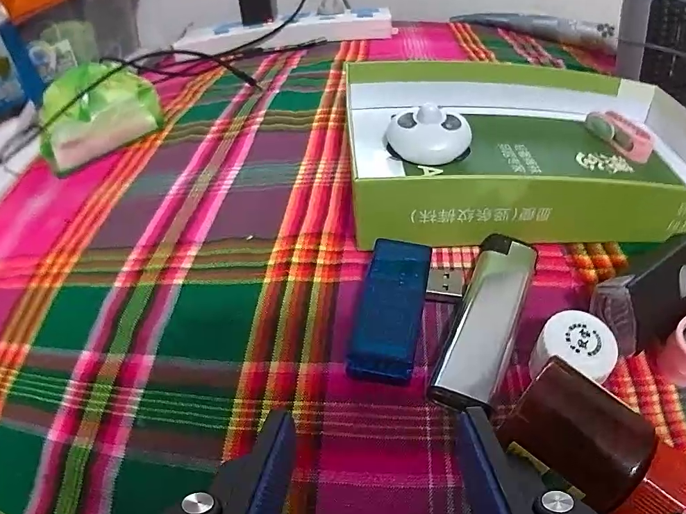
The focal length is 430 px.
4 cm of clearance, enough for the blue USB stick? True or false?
true
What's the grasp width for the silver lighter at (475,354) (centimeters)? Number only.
2.1
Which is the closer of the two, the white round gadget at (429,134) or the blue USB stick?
blue USB stick
